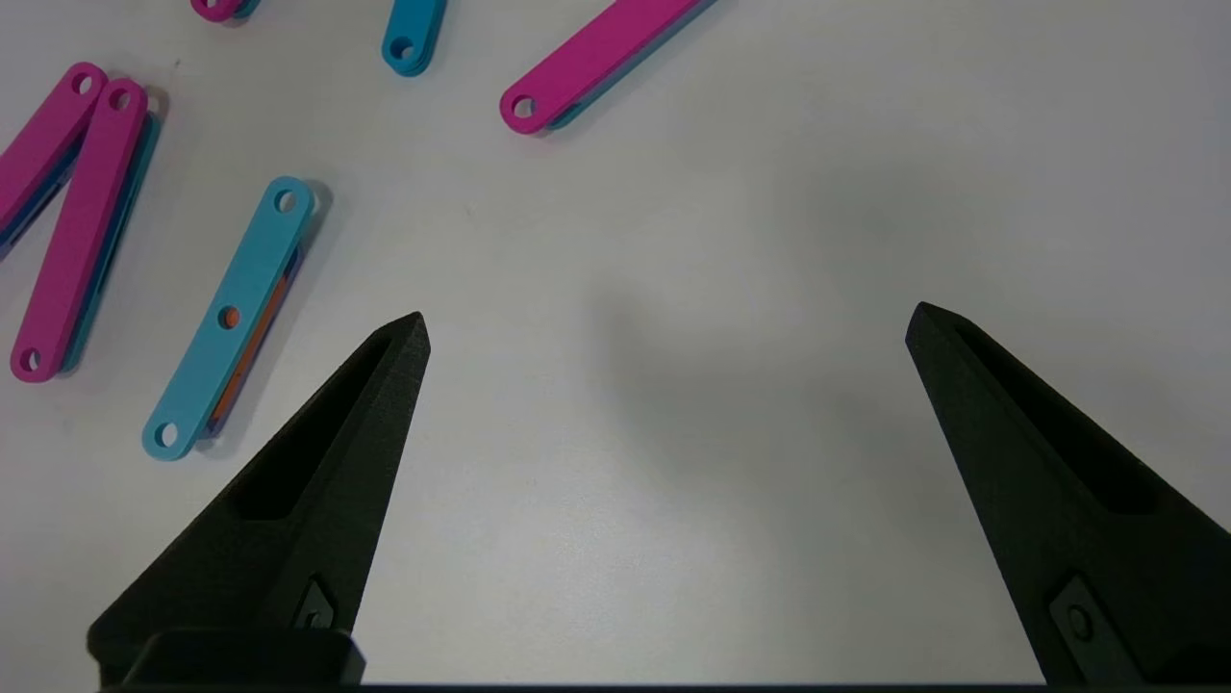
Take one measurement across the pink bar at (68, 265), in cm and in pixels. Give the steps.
Actual size ~ 12.8 cm
Edge pixels: (29, 381), (131, 82)
Size in pixels = sqrt((131 - 29)**2 + (381 - 82)**2) = 316 px
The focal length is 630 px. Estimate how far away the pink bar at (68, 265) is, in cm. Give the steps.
Depth = focal length * actual size / size in pixels = 630 * 12.8 / 316 = 25.5 cm
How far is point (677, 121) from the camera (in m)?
0.238
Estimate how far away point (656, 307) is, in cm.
23.1
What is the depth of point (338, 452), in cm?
8.7
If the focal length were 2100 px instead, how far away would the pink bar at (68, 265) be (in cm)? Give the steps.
Depth = focal length * actual size / size in pixels = 2100 * 12.8 / 316 = 85.1 cm
